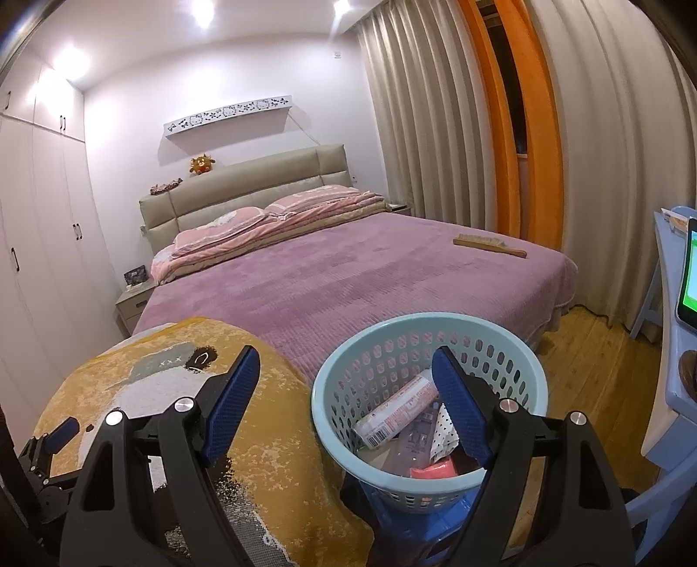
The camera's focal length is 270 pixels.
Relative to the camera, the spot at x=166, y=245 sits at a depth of 1.8 metres.
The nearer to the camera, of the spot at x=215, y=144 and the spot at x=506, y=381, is the spot at x=506, y=381.
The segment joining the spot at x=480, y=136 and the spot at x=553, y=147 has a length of 0.5 metres.
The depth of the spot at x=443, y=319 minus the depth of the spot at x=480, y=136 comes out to -1.1 metres.
